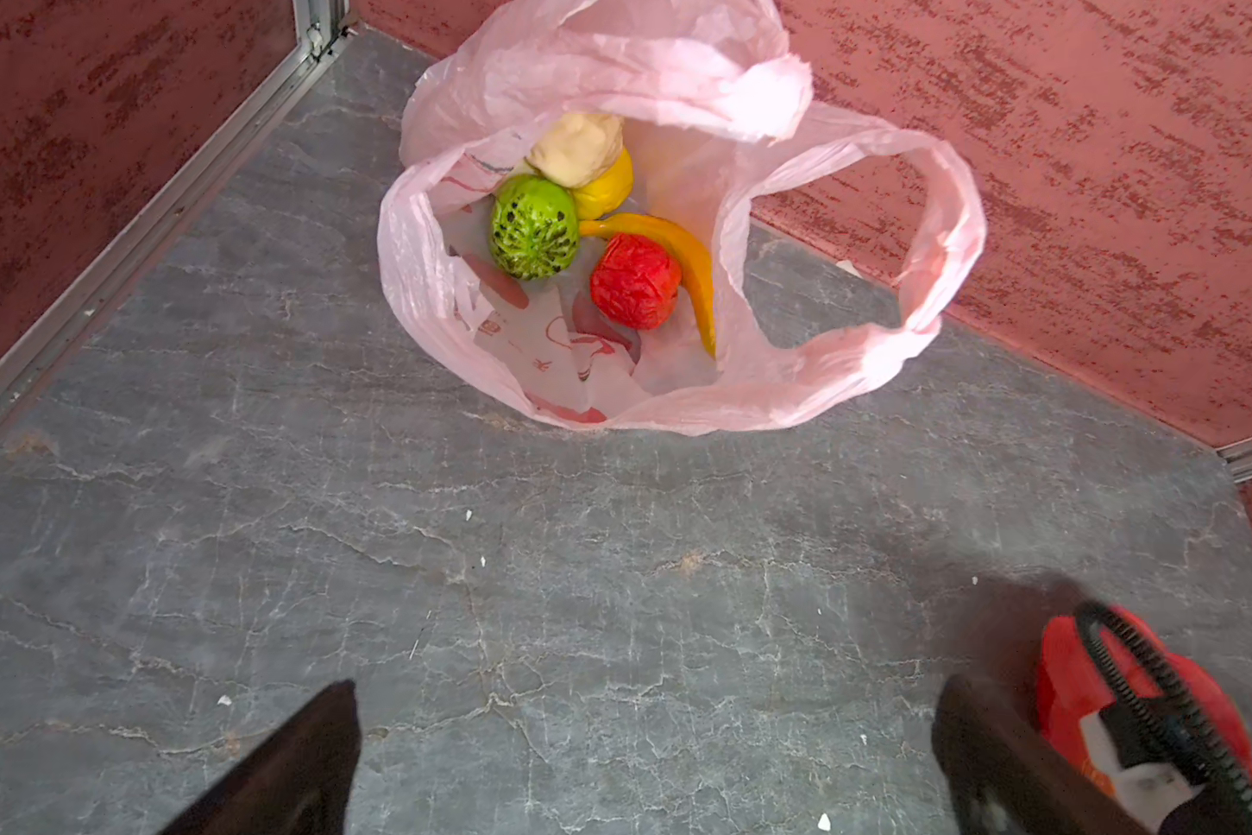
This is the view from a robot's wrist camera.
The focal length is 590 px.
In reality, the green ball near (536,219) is 0.06 m wide.
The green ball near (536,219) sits 0.43 m from the camera.
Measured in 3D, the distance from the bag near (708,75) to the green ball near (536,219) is 0.31 m.
